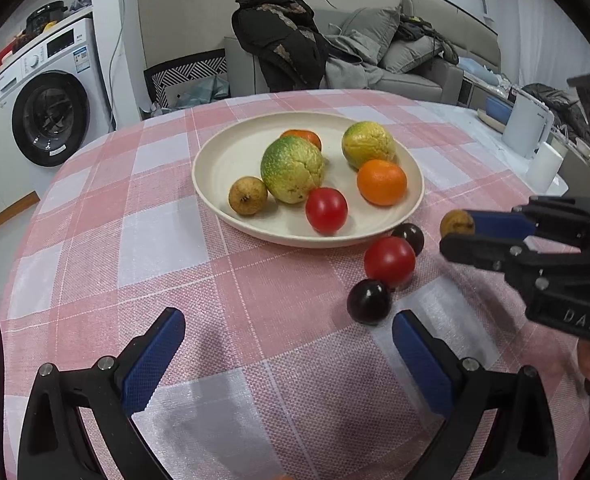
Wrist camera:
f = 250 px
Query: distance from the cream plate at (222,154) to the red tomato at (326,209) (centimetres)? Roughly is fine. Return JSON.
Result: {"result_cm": 13}
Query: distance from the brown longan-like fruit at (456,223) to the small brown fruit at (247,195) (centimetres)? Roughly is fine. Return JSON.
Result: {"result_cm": 13}
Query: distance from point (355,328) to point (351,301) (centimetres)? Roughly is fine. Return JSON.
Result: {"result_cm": 2}
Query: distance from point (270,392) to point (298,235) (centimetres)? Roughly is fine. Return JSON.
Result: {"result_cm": 10}
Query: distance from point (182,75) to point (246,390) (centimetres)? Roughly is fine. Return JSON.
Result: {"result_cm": 167}
